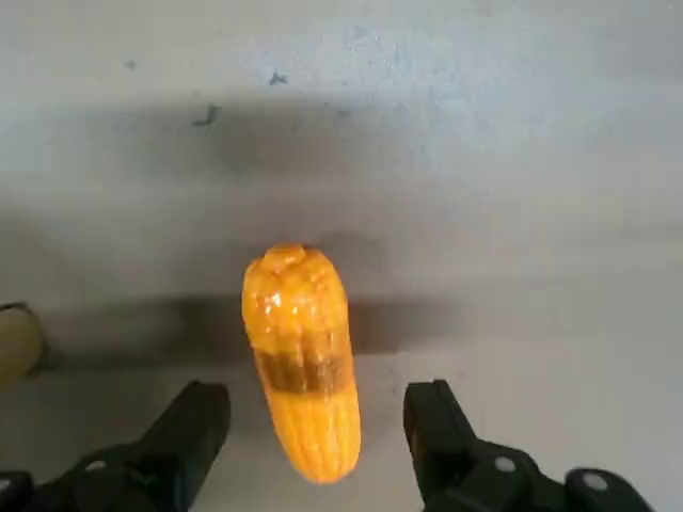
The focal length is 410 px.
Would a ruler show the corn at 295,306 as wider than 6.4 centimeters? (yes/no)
No
